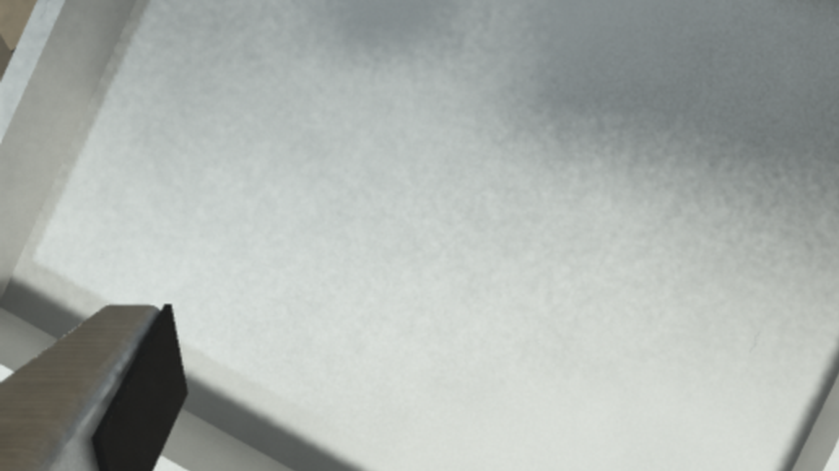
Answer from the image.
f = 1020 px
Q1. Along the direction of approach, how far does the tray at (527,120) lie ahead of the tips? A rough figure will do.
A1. 118 millimetres

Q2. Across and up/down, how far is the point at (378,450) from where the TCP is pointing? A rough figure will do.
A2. 34 millimetres to the left; 96 millimetres down

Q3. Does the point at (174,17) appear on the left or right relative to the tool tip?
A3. left

